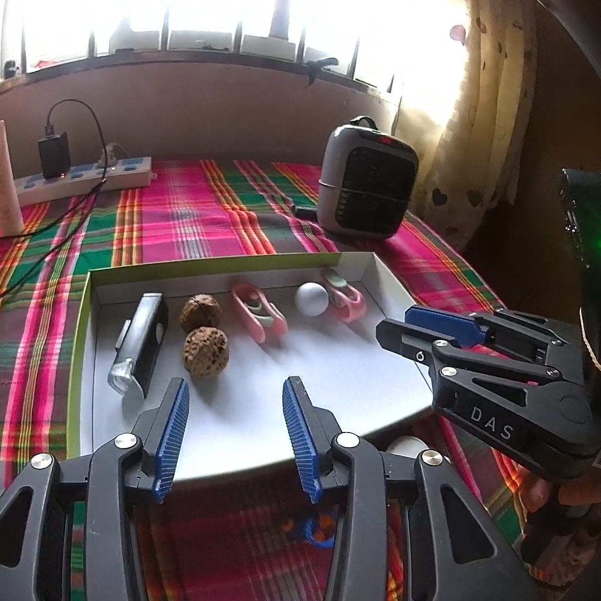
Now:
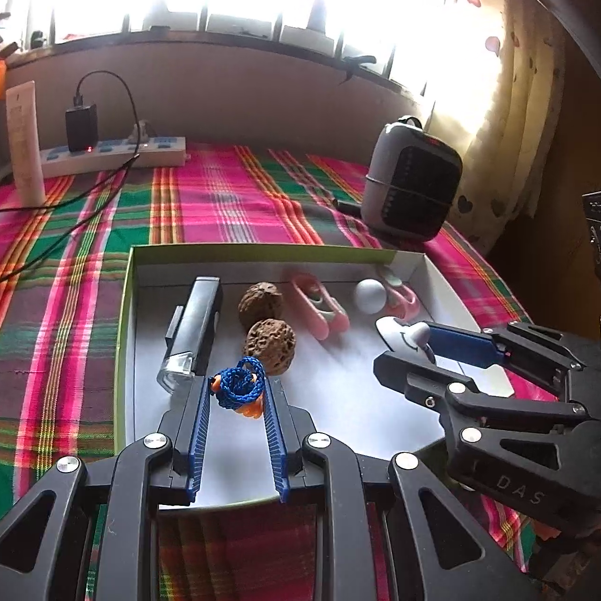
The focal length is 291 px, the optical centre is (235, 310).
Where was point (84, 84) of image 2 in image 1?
[54, 114]
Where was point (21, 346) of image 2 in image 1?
[5, 360]
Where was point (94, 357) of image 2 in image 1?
[62, 367]
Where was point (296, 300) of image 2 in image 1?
[236, 308]
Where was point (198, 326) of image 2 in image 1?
[140, 337]
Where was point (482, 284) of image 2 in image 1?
[450, 276]
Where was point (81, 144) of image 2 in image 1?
[54, 171]
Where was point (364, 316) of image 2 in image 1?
[307, 318]
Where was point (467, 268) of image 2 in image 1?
[433, 262]
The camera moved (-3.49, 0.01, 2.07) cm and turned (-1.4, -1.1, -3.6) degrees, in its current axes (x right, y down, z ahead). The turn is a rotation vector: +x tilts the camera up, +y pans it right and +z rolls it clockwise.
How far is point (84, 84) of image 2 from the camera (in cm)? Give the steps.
In image 1: (54, 114)
Lens distortion: too large to triangulate
Estimated depth ≈ 34.3 cm
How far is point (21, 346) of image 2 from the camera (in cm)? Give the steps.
In image 1: (5, 360)
Lens distortion: too large to triangulate
Estimated depth ≈ 14.9 cm
